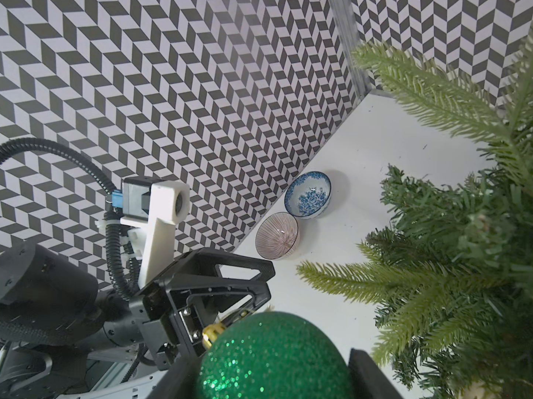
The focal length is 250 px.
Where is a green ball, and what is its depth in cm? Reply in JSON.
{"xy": [272, 379], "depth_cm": 6.8}
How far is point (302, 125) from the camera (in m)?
0.732
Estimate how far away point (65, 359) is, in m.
0.241
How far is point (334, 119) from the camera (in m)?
0.787
